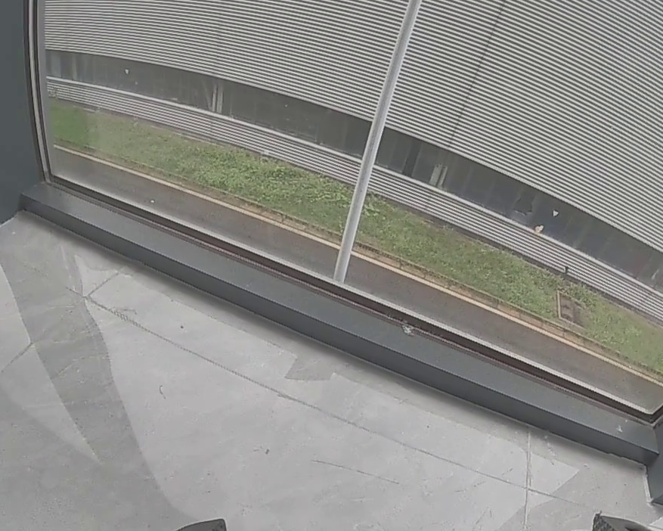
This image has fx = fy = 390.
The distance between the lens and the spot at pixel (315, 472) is 460 millimetres.
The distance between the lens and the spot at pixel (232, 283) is 659 millimetres.
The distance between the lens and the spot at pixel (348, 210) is 592 millimetres.
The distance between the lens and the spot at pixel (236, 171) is 638 millimetres.
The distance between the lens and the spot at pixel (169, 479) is 422 millimetres.
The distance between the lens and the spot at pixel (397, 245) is 592 millimetres.
